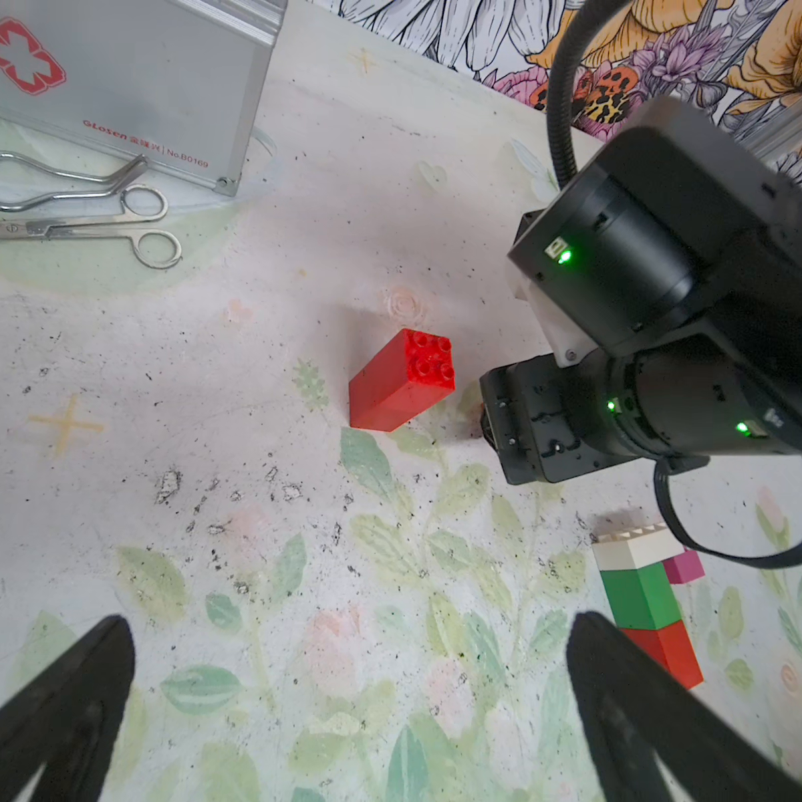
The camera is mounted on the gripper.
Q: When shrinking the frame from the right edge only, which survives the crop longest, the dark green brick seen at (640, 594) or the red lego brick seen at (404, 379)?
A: the red lego brick
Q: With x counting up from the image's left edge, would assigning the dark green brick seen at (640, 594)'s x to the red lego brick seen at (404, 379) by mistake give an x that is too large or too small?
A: too large
